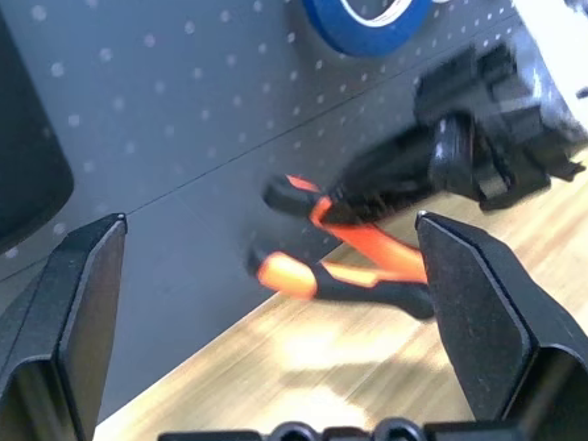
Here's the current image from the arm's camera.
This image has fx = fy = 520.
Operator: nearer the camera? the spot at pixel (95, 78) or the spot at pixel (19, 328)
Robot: spot at pixel (19, 328)
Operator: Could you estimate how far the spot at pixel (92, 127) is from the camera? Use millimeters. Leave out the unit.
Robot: 245
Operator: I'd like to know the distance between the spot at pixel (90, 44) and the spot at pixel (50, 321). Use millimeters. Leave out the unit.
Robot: 182
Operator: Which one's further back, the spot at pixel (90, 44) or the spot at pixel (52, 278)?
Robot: spot at pixel (90, 44)
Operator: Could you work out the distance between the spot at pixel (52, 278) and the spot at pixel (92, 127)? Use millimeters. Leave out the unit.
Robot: 167
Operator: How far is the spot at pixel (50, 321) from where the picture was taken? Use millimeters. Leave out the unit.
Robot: 86
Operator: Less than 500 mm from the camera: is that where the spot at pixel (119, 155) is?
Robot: Yes
